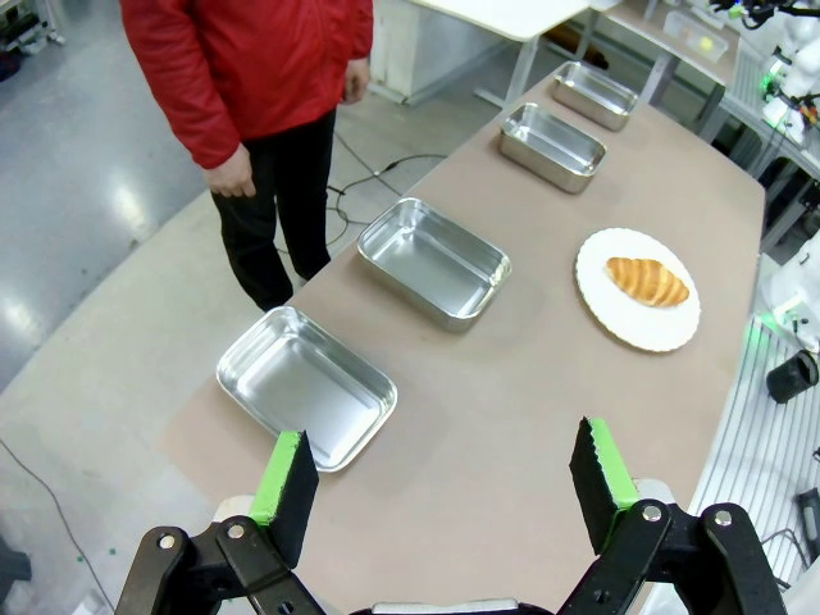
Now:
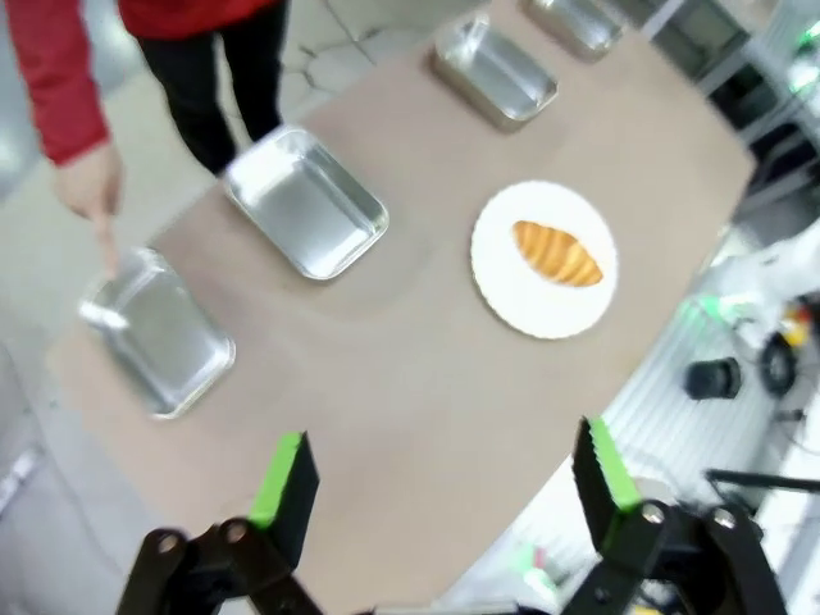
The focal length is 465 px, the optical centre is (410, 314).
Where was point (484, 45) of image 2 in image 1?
[534, 127]
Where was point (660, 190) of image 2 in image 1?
[704, 220]
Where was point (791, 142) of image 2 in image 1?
[782, 181]
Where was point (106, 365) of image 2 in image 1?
[238, 437]
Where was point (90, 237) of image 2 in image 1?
[143, 378]
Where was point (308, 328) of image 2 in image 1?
[454, 374]
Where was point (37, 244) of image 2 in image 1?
[85, 385]
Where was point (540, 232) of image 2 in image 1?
[631, 264]
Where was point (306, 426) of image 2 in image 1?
[471, 468]
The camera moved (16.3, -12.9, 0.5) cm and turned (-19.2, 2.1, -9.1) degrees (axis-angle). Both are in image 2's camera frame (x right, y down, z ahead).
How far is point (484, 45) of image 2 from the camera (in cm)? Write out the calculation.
In image 1: (534, 127)
Lens distortion: too large to triangulate
Estimated depth ≈ 67.0 cm
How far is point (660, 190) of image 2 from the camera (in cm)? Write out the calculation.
In image 1: (704, 220)
Lens distortion: too large to triangulate
Estimated depth ≈ 70.5 cm
